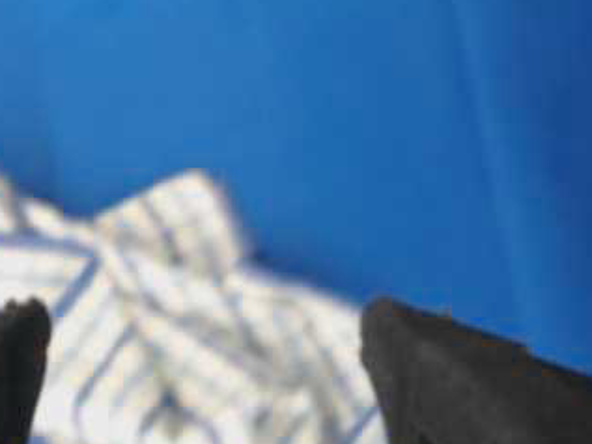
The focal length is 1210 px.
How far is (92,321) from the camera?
0.45 meters

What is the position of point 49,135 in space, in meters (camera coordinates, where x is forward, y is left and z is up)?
(0.479, 0.098, 0.035)

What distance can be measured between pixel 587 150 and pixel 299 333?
0.15 meters

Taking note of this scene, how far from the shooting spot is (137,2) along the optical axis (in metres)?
0.50

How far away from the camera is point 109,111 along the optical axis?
487 millimetres

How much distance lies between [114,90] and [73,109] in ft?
0.06

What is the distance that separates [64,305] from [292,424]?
0.10 meters

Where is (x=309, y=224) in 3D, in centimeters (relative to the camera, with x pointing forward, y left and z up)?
(49.5, -0.5, -0.1)

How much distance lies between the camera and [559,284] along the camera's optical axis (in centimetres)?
51.2

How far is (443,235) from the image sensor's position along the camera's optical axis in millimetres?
506

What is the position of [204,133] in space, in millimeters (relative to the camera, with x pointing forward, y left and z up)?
(494, 37, 36)

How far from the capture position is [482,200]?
1.683 feet

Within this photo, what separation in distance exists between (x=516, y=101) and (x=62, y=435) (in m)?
0.24

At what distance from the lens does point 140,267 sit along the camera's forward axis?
46.2cm

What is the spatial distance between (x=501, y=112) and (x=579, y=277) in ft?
0.25

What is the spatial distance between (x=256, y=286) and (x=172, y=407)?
0.06 meters

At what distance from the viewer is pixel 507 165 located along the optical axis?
519 millimetres

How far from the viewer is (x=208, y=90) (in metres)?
0.50
